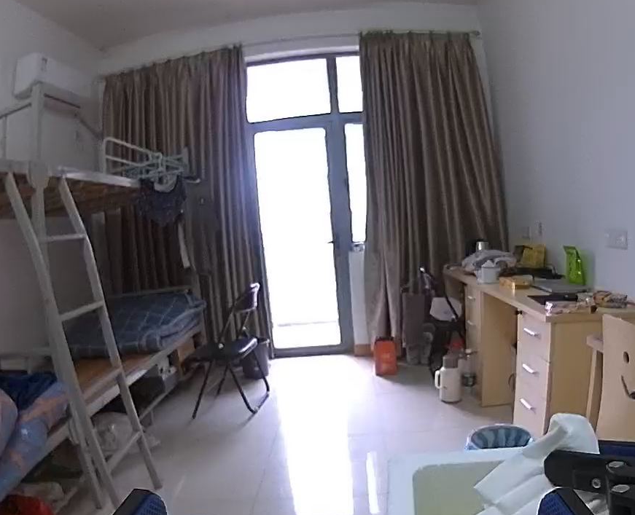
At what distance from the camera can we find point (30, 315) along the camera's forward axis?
2.634 metres

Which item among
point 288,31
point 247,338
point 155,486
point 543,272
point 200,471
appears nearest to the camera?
point 155,486

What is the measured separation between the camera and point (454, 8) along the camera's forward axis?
3.483 meters

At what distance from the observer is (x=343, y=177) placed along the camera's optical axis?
3.721 m

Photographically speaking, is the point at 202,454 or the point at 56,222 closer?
the point at 202,454

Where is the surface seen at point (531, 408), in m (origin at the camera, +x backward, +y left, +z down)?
(-1.660, -0.902, 0.605)

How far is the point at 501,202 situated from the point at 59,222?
3.506 meters

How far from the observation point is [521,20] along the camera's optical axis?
2.636 meters

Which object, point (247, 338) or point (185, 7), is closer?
point (247, 338)

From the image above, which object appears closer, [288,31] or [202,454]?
[202,454]

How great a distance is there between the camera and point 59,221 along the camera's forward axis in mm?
3127

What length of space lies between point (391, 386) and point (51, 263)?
104.02 inches

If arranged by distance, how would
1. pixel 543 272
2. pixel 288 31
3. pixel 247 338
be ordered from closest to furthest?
1. pixel 543 272
2. pixel 247 338
3. pixel 288 31

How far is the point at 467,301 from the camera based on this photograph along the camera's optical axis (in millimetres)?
2738

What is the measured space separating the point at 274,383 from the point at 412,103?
2.456 meters

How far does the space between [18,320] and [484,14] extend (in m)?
4.242

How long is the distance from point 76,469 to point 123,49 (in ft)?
11.782

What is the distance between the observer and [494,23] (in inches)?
123.31

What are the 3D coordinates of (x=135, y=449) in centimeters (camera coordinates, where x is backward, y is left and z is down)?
(-211.5, 100.0, 97.5)

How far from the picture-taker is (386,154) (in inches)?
138.16

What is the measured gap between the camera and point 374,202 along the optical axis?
11.613ft

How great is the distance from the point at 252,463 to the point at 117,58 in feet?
12.191

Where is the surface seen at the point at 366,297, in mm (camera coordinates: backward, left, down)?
(-3631, -396, 324)
